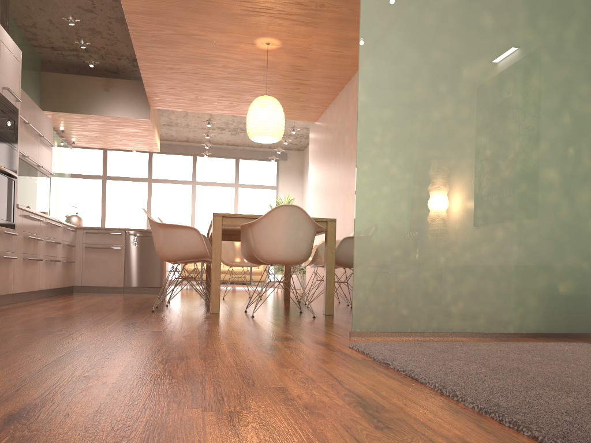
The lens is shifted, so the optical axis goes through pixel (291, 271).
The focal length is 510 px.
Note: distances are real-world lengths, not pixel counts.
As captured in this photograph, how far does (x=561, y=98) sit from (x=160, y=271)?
213 inches

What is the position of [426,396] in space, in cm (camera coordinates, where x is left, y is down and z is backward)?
(-38, 36, -145)

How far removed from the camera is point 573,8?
306 cm

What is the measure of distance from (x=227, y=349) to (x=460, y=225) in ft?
5.10

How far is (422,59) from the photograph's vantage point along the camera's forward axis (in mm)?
2881

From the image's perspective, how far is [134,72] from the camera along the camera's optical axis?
7911mm

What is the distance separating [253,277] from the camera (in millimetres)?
10594

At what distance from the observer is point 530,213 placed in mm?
3008

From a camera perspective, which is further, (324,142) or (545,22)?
(324,142)

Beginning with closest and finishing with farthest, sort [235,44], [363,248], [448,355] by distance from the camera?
[448,355] < [363,248] < [235,44]

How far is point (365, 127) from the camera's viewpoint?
2817 mm

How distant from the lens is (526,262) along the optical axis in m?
3.00

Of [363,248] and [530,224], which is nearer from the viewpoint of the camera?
[363,248]

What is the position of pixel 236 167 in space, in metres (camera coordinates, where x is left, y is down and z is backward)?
(1.33, -2.51, -12.37)

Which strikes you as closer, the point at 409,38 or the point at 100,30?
the point at 409,38

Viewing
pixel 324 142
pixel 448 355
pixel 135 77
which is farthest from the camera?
pixel 135 77

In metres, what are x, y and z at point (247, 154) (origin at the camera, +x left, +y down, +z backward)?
(1.07, -2.84, -12.39)

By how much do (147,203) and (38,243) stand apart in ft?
22.6

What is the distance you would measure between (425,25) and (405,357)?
1963mm

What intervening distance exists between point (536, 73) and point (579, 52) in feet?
1.06

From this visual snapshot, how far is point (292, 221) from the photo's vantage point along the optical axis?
3878 mm

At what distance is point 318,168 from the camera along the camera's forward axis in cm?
798

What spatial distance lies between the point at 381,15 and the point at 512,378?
214 cm
